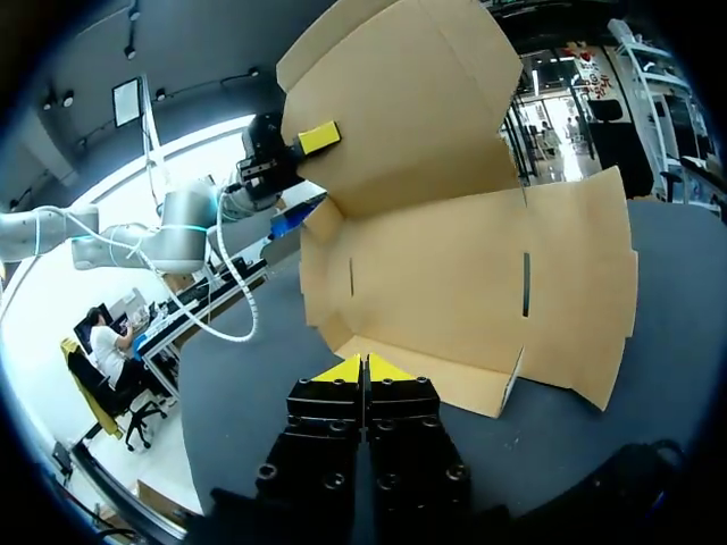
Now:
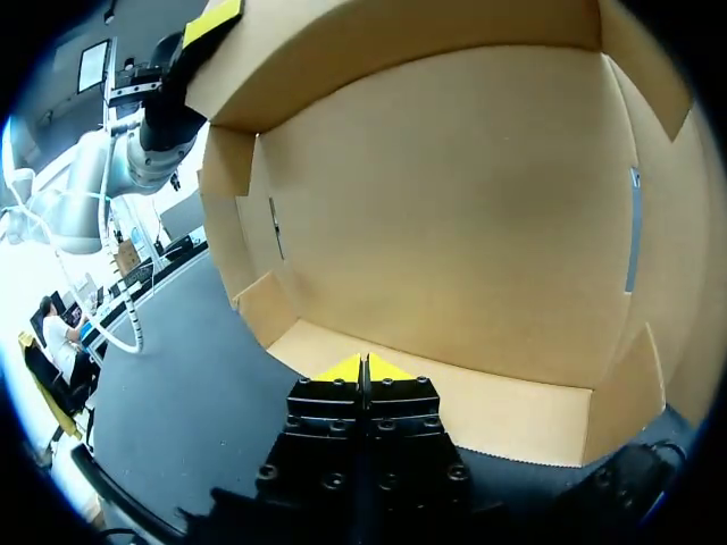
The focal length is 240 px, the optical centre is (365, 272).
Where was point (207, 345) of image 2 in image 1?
[290, 352]
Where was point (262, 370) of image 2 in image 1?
[333, 364]
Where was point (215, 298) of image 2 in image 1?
[288, 318]
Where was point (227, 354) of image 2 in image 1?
[307, 356]
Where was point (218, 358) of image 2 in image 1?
[301, 359]
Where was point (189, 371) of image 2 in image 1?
[278, 369]
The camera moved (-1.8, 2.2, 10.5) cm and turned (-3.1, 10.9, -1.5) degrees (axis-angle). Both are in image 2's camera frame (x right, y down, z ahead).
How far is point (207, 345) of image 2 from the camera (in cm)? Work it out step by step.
Same point in image 1: (290, 352)
Lens distortion: too large to triangulate
Depth by eye ≈ 17.0 cm
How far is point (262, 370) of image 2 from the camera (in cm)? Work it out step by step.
Same point in image 1: (333, 364)
Lens distortion: too large to triangulate
Depth by eye ≈ 13.2 cm
